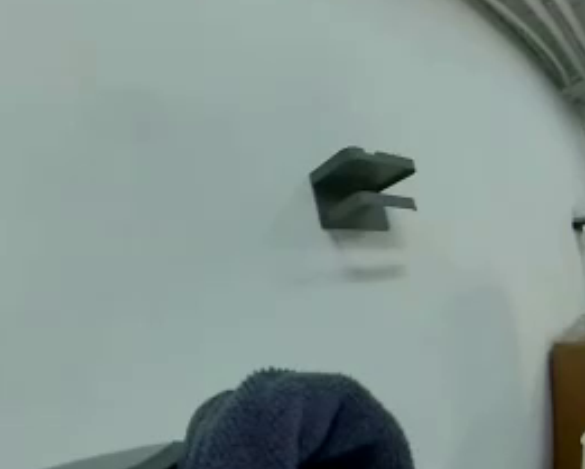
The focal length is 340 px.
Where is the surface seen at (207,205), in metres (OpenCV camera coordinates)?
(-0.112, -0.041, 0.446)

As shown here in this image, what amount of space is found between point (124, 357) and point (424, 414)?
0.52m

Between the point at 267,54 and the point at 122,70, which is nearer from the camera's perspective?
the point at 122,70

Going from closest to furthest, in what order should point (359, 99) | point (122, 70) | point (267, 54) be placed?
point (122, 70) < point (267, 54) < point (359, 99)

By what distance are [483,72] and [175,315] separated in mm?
1678

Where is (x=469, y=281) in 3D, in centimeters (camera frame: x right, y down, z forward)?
(40.9, 9.8, 76.6)

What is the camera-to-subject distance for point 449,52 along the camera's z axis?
49.75 inches

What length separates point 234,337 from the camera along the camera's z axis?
0.40 meters

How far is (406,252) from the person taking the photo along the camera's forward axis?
2.156 ft

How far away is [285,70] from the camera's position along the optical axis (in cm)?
64.8

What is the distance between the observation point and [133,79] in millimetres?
452

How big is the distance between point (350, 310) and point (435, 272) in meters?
0.27

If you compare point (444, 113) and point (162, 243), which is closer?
point (162, 243)

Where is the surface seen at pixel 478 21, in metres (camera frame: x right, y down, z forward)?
(1.186, -1.308, 1.924)

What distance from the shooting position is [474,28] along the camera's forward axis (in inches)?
68.78

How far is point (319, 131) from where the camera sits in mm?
632

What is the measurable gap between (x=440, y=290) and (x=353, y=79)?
489mm

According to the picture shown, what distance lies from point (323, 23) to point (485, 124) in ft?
2.34

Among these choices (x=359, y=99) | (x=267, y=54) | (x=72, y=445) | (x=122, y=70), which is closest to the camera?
(x=72, y=445)

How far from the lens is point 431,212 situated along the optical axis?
2.480 ft

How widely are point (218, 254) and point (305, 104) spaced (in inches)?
14.27

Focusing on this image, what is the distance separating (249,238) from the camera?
0.47m

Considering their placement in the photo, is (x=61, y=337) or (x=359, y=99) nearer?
(x=61, y=337)
